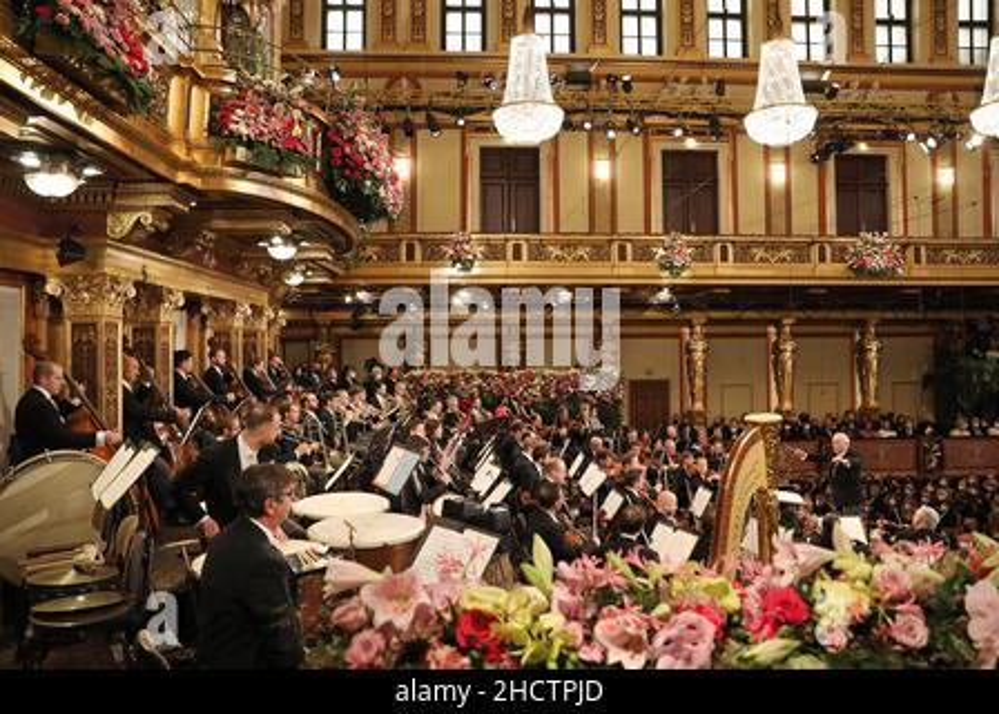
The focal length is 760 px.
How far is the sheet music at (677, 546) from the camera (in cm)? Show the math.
Edges: (650, 536), (693, 550)
True size ≈ 24.1 cm
Size in pixels = √((693 − 650)² + (550 − 536)²) = 45 px
Distance = focal length × true size / size in pixels = 760 × 24.1 / 45 = 407.0 cm
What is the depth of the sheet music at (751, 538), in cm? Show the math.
Edges: (751, 516), (750, 555)
True size ≈ 15.4 cm
Size in pixels = √((751 − 750)² + (555 − 516)²) = 39 px
Distance = focal length × true size / size in pixels = 760 × 15.4 / 39 = 300.1 cm
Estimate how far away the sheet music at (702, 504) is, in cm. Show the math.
Edges: (708, 488), (693, 516)
True size ≈ 26.5 cm
Size in pixels = √((708 − 693)² + (516 − 488)²) = 32 px
Distance = focal length × true size / size in pixels = 760 × 26.5 / 32 = 629.4 cm
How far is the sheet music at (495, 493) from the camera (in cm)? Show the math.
Edges: (510, 480), (485, 508)
True size ≈ 28.4 cm
Size in pixels = √((510 − 485)² + (508 − 480)²) = 38 px
Distance = focal length × true size / size in pixels = 760 × 28.4 / 38 = 568.0 cm
